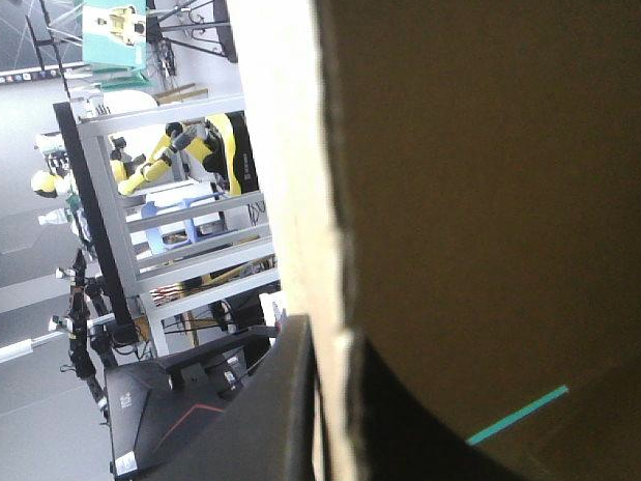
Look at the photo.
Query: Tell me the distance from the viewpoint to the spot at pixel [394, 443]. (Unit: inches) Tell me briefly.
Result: Looks like 2.7 inches.
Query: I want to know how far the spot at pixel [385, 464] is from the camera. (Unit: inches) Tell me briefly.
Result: The spot at pixel [385, 464] sits about 2.5 inches away.
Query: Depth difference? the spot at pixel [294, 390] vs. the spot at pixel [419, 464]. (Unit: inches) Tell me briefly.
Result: Looks like 0.8 inches.
